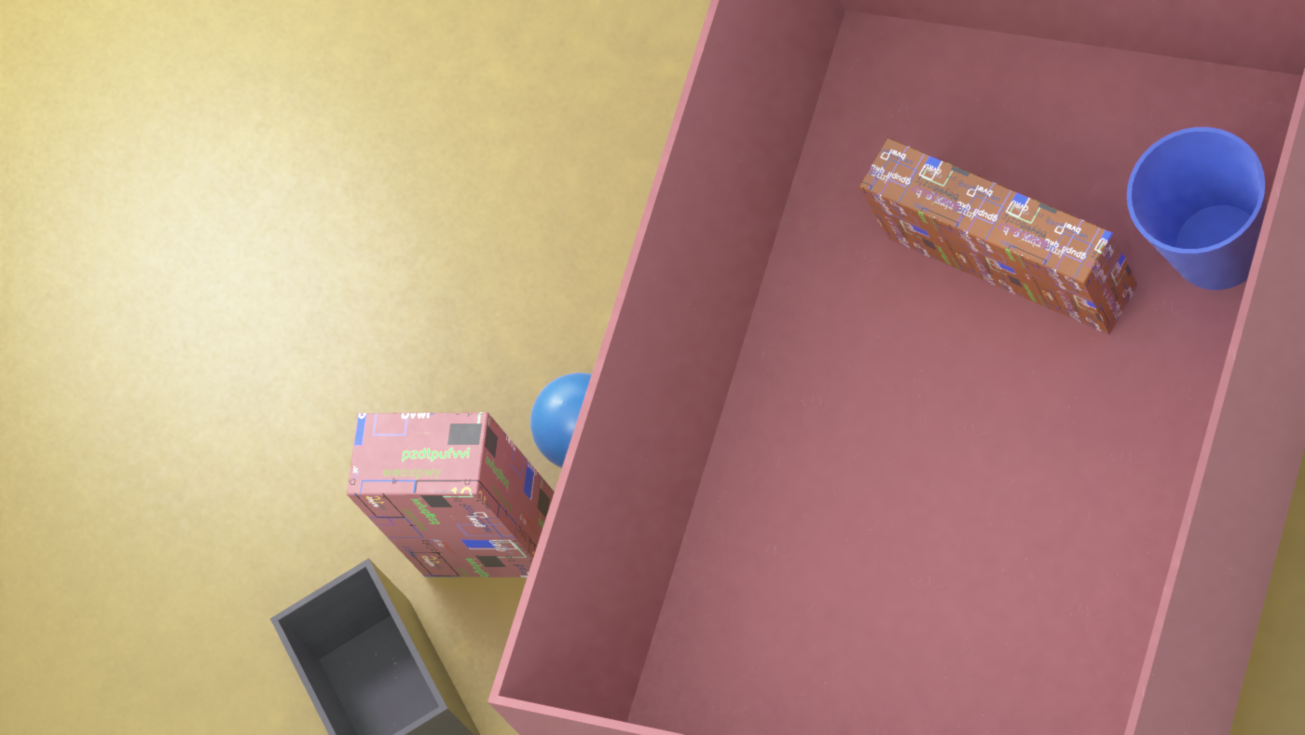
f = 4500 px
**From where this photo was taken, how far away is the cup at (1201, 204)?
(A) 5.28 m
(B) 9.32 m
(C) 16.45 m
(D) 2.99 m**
D

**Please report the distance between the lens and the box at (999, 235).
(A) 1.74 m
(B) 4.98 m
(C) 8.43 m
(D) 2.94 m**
D

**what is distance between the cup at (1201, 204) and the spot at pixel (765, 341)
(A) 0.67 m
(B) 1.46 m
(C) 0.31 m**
C

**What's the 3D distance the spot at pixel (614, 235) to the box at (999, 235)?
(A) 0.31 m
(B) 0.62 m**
A

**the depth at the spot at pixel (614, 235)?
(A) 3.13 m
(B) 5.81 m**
A

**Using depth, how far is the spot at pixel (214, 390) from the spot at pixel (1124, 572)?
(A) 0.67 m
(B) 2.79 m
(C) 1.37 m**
A

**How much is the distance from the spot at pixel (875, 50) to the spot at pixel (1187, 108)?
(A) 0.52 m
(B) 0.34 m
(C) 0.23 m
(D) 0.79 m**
C

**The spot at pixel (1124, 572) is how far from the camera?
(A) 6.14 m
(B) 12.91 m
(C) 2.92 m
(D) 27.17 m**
C

